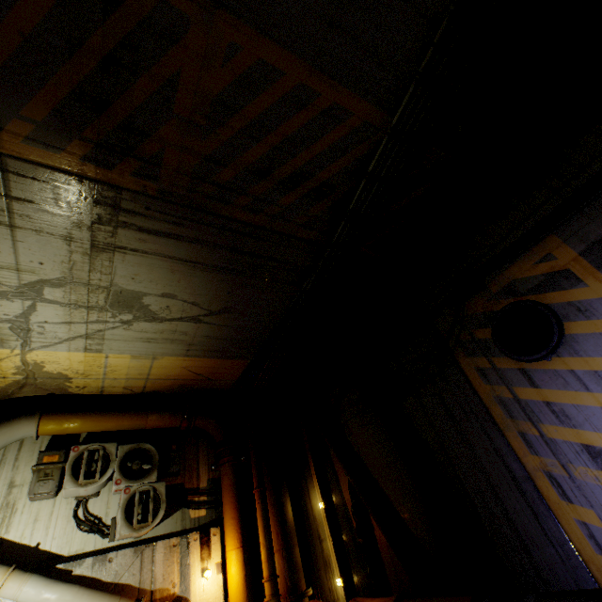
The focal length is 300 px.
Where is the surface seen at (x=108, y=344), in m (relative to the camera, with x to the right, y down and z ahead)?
(-3.77, 0.86, 5.90)

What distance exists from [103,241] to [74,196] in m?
0.70

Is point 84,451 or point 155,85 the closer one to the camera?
point 155,85

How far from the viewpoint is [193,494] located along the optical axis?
7.02 meters

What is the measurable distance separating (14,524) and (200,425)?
3.56 metres

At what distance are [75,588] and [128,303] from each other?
187 inches

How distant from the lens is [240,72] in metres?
3.14

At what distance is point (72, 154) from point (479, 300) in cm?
568

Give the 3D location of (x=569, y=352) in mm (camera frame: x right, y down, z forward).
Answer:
(3246, 620, 3639)

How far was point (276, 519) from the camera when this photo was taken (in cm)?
671

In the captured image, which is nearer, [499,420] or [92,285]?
[499,420]

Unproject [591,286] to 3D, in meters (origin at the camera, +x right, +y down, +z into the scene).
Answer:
(3.43, -0.17, 3.55)

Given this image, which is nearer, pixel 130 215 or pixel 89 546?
pixel 130 215

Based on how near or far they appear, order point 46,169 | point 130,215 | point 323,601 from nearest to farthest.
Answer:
1. point 46,169
2. point 130,215
3. point 323,601

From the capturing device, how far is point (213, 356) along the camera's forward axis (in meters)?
7.13

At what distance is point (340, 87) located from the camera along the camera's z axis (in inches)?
136

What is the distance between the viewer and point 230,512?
6641mm

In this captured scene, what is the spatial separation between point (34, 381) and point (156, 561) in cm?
435

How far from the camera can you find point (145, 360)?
21.6ft

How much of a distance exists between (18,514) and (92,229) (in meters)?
5.70

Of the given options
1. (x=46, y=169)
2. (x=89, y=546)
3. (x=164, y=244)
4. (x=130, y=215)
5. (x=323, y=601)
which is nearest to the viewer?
(x=46, y=169)

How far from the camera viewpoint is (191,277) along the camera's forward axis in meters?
5.11

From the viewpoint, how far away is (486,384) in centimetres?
438
